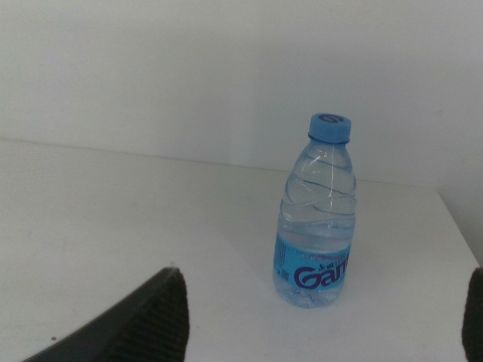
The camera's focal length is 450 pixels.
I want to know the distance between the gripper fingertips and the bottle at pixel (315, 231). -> 23.9 centimeters in a straight line.
